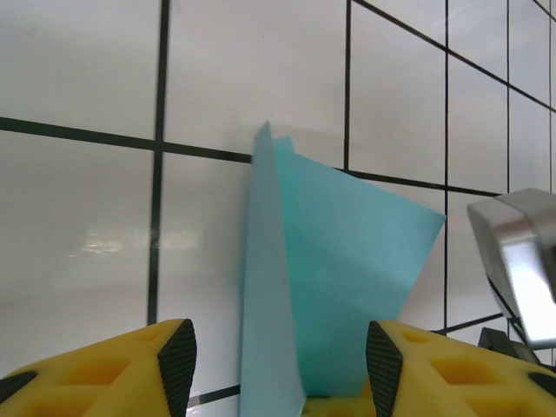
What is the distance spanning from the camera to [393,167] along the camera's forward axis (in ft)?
0.688

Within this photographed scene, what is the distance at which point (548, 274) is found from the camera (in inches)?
3.64

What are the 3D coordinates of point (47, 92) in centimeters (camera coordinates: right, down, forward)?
(-7.5, -3.8, 11.1)

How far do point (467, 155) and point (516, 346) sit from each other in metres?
0.162

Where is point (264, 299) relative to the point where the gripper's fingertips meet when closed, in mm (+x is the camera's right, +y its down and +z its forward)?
(-6, 4, 53)

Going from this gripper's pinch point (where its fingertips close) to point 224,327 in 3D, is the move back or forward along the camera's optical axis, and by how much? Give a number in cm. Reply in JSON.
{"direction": "forward", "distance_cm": 5.1}

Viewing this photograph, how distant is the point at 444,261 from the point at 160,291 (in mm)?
196

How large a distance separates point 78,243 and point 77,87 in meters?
0.053

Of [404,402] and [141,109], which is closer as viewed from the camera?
[404,402]

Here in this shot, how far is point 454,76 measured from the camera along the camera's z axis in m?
0.252

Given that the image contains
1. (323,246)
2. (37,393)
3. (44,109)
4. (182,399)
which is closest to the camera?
(37,393)

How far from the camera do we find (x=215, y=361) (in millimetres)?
142

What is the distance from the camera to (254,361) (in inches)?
5.77

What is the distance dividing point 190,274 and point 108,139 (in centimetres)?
5.9

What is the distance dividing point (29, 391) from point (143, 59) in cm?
11.2

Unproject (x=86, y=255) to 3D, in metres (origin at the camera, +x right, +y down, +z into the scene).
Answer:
(-0.065, 0.015, 0.116)

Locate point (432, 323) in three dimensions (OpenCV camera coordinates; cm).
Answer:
(10.5, 7.6, 23.0)

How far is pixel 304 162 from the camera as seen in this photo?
16.7 centimetres

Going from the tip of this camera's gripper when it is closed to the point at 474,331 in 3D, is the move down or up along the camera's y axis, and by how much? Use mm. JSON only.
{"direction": "down", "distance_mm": 59}

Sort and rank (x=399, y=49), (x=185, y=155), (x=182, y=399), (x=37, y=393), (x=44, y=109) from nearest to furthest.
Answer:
(x=37, y=393) < (x=182, y=399) < (x=44, y=109) < (x=185, y=155) < (x=399, y=49)

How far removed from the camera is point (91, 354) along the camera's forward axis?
7.1 centimetres

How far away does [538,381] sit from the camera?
2.39 inches

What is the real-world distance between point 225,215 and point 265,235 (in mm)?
19

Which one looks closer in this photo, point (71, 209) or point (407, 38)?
point (71, 209)

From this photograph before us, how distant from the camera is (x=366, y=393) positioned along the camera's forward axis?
0.142m

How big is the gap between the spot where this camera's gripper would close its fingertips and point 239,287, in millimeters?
58

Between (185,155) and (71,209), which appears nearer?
(71,209)
